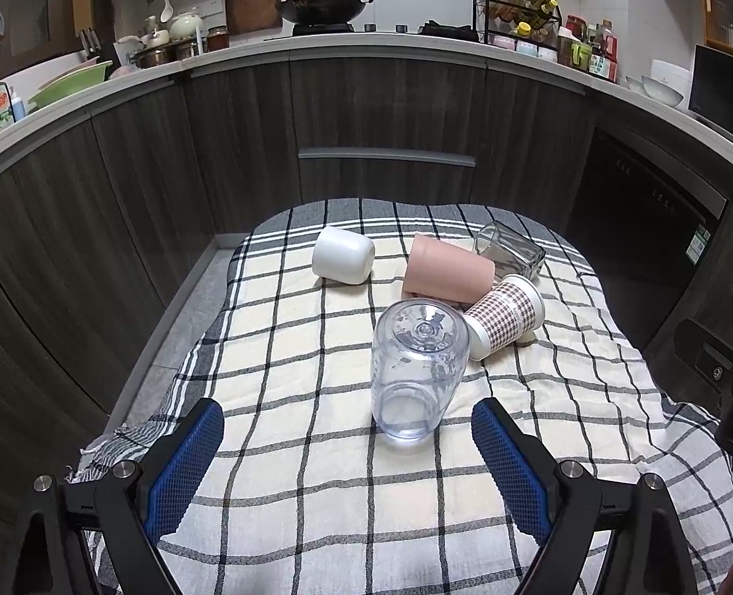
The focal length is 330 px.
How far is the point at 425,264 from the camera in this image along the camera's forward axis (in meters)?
0.38

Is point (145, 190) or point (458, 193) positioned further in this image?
point (458, 193)

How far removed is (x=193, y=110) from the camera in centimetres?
88.5

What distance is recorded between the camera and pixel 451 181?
1.05m

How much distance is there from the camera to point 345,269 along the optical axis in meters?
0.40

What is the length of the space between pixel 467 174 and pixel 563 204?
1.317 feet

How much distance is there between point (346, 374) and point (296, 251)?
0.759 feet

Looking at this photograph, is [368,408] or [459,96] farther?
[459,96]

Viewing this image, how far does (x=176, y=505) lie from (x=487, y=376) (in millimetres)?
319

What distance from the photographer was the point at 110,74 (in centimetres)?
78.0

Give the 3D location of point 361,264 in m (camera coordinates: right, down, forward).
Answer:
(-0.006, -0.039, 0.397)

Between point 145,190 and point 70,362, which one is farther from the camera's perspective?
point 145,190

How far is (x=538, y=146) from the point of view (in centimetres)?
91.9

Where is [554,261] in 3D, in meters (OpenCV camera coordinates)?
(0.315, -0.063, 0.488)

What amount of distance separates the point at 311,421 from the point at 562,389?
0.900 feet

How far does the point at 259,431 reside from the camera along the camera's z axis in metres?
0.28

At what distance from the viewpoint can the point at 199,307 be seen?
3.483 feet

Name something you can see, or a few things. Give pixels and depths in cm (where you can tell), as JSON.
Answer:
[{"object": "pink cup", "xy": [448, 274], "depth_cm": 37.6}, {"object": "checked cloth", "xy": [298, 484], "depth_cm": 24.2}, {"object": "square glass cup", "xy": [510, 253]}, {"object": "white cup", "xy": [343, 256], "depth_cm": 39.5}, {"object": "brown houndstooth cup", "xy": [505, 317], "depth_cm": 32.2}, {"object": "clear plastic cup", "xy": [419, 371]}]
